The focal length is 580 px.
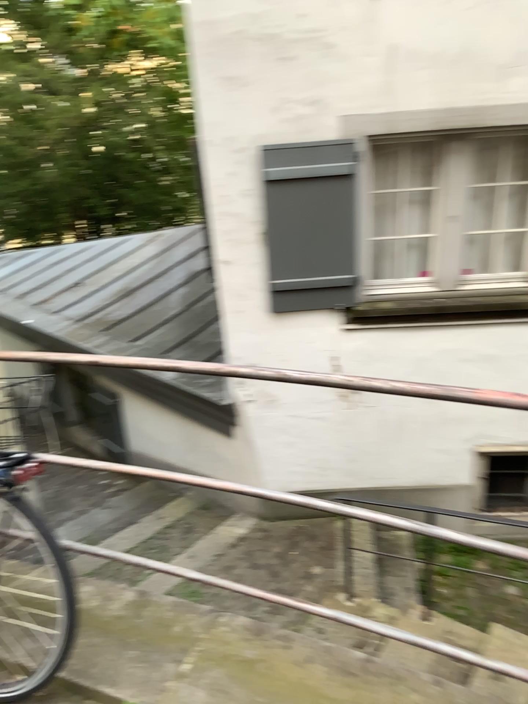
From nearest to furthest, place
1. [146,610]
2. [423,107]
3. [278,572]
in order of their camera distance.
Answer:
[146,610]
[423,107]
[278,572]

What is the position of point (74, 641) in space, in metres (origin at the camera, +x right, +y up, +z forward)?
(-0.60, -0.91, 1.82)

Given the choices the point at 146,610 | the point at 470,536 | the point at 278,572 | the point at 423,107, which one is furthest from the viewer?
the point at 278,572

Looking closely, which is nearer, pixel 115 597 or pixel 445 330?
pixel 115 597

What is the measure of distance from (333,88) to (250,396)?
2394 millimetres

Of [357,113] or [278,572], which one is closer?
[357,113]

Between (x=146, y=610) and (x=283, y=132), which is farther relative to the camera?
(x=283, y=132)

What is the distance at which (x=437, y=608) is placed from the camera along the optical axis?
383cm

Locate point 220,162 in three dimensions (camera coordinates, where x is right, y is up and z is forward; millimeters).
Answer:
(-313, 1305, 4055)

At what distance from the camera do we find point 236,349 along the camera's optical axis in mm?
4621

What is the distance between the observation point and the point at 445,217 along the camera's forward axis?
14.3 feet

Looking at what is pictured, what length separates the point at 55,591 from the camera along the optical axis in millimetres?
2051

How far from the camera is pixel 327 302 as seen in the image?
441 centimetres

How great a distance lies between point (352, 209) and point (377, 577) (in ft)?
9.07

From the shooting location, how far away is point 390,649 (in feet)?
5.19

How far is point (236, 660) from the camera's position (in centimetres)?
169

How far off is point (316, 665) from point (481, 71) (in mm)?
3721

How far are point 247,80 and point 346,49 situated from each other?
67 cm

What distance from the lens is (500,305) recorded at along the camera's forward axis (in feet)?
14.7

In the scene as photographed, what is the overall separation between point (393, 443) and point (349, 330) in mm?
1044

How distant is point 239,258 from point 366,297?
1.02m

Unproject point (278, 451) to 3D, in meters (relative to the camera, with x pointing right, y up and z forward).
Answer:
(0.11, -0.86, 4.93)

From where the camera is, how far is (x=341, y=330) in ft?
14.9
